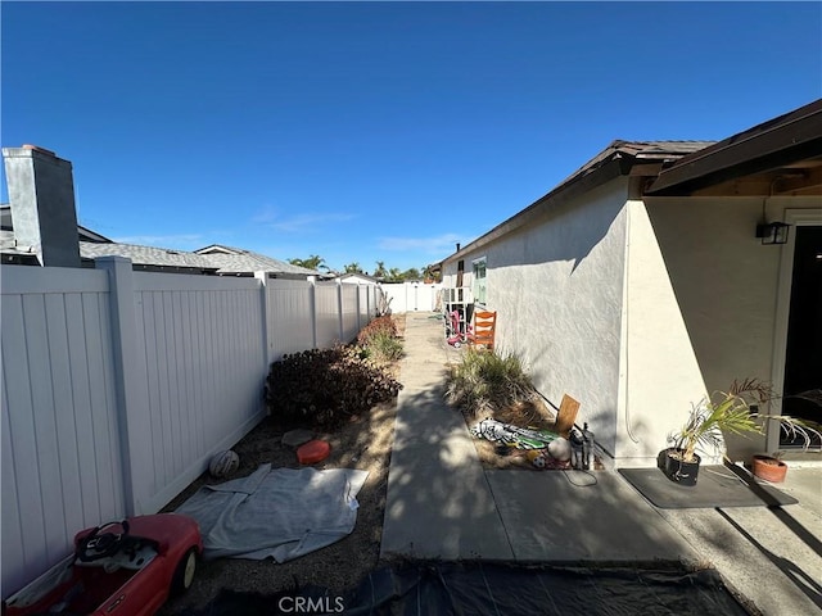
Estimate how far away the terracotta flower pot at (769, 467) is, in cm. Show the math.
Edges: (752, 468), (787, 468)
Physical size ~ 33.2 cm
Apparent size = 787 - 752 = 35 px
Focal length ~ 340 px
Depth = focal length * physical size / apparent size = 340 * 33.2 / 35 = 322.5 cm
